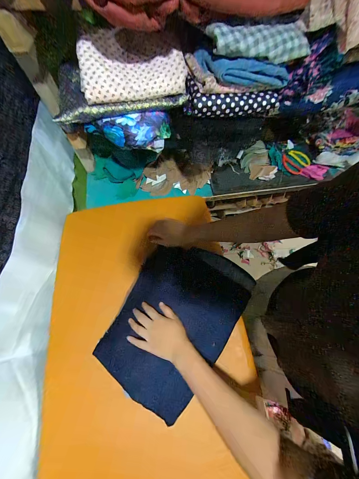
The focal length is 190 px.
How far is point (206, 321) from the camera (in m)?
0.442
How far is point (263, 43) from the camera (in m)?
0.373
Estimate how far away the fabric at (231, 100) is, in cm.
48.5
